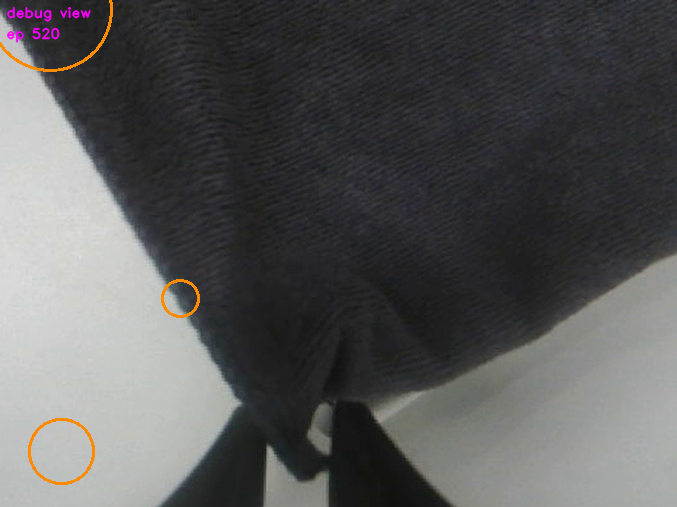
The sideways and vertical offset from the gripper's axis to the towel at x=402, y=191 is 0.02 m to the right and 0.04 m up.
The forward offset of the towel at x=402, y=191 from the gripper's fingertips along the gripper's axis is 0.03 m.
